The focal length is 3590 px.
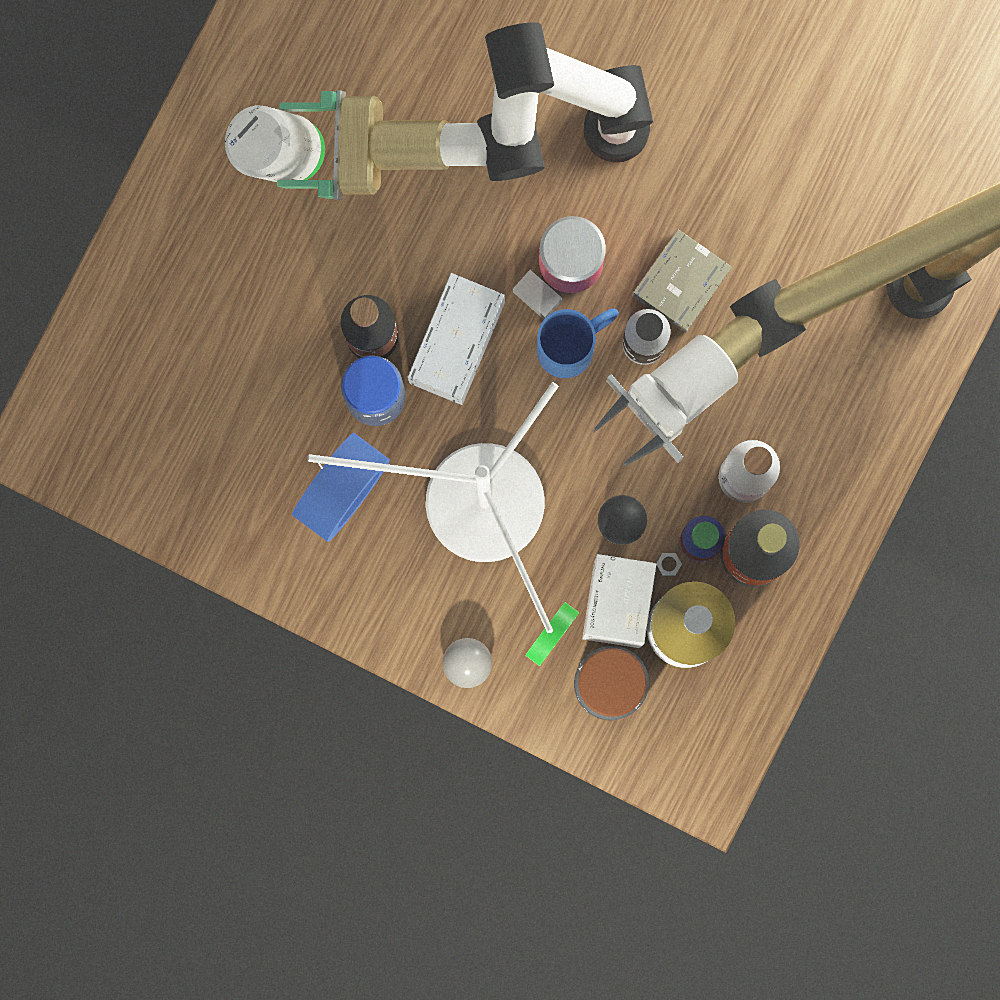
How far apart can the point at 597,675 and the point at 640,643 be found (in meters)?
0.073

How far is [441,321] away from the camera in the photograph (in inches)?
159.60

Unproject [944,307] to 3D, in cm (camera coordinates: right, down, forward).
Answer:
(50.7, -22.0, 409.7)

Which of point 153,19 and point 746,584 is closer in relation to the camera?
point 746,584

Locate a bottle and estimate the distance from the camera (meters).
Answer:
[760,548], 3.837 meters

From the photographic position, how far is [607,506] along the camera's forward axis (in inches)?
160.13

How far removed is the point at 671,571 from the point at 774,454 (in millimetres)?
211

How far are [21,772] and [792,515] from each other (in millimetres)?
1336

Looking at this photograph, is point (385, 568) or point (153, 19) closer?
point (385, 568)

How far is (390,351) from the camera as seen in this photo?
161.49 inches

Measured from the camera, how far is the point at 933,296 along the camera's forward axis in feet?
12.984

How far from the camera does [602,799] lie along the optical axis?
4927 millimetres

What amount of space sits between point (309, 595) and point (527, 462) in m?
0.292

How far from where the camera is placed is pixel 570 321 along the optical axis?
4097mm

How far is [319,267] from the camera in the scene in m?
4.134

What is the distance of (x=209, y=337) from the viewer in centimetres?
412.9

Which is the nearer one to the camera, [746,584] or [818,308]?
[818,308]

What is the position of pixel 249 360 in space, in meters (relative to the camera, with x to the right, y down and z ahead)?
(-0.288, -0.160, 4.126)
